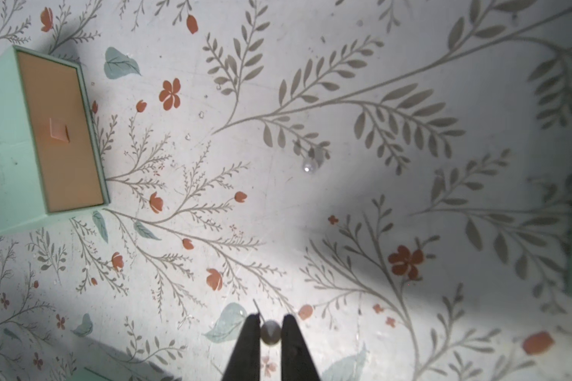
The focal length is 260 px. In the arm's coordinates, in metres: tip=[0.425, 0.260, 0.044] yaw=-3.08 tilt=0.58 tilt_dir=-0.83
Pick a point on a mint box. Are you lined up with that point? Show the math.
Mint box: pixel (21, 117)
Where the gripper would land: (299, 295)
Gap right in the picture ≈ -0.145 m
Gap up in the picture ≈ 0.082 m
Picture right, in the arm's axes = (cos(yaw), sin(yaw)) = (cos(-3.08), sin(-3.08)) = (-0.998, -0.062)
Picture up, in the arm's axes = (-sin(yaw), cos(yaw)) = (0.062, -0.998)
Move = gap right · picture right + gap up · picture up = -0.145 · (-0.998, -0.062) + 0.082 · (0.062, -0.998) = (0.150, -0.073) m
Goal = tip + move = (0.425, 0.260) + (0.150, -0.073) = (0.575, 0.187) m
Distance to move = √(0.150² + (-0.073)²) = 0.167 m
Lined up (within 0.02 m)? 0.167 ≥ 0.02, so no
